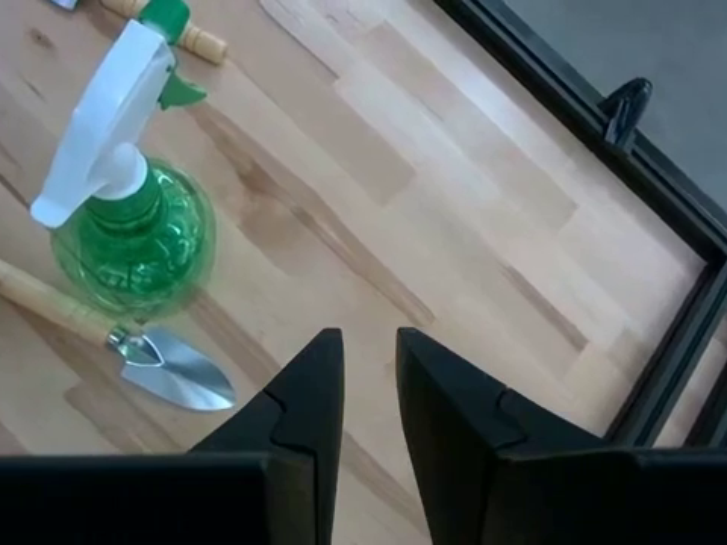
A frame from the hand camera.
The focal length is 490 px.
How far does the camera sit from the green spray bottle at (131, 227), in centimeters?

The depth is 22.4 cm.

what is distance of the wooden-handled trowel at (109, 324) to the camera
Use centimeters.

Depth: 27.7 cm.

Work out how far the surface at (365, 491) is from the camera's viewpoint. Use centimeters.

I'd say 30.7 cm.

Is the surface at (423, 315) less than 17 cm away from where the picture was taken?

Nope.

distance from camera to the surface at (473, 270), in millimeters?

That's 372 mm.

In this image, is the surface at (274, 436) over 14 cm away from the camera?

Nope.

